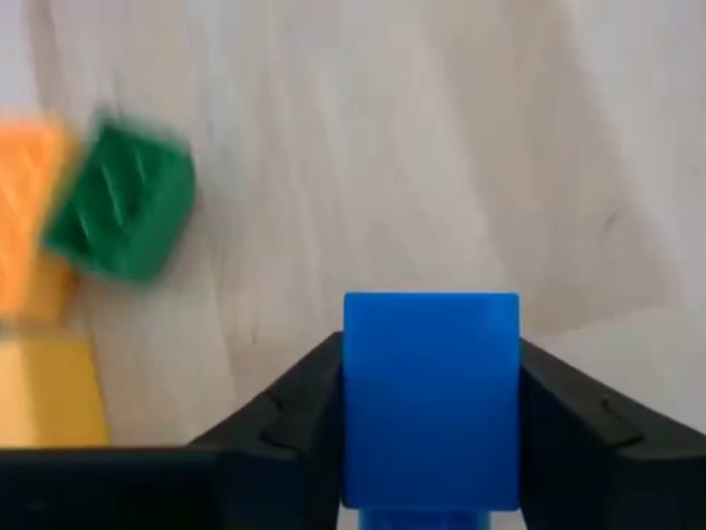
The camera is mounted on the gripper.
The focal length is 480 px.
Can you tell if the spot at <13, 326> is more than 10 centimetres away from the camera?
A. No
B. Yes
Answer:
B
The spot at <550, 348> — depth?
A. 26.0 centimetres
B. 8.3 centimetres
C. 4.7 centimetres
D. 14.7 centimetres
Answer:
D
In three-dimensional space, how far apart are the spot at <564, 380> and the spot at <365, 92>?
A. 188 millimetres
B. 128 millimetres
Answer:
B
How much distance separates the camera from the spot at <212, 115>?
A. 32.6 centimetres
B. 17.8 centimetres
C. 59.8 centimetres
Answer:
B
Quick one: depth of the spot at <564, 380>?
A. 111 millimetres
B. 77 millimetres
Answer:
B
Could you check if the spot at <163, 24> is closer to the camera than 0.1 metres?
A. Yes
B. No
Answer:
B
